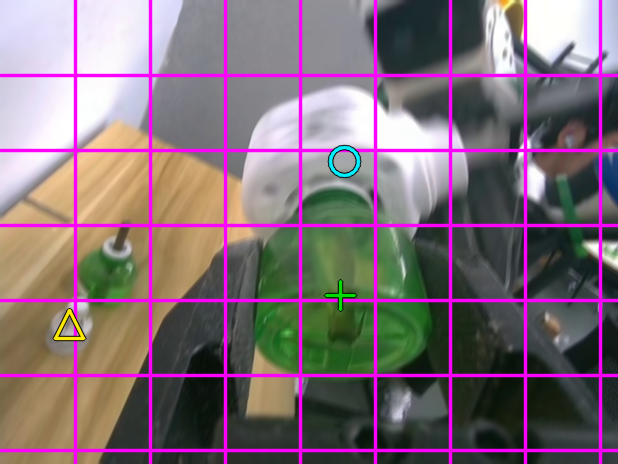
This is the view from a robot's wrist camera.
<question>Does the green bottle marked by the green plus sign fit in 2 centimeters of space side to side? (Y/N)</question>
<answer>N</answer>
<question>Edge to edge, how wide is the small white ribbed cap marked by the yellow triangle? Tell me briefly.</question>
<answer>Something like 2.1 centimeters.</answer>
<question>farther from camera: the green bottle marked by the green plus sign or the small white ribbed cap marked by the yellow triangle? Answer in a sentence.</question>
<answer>It's the small white ribbed cap.</answer>
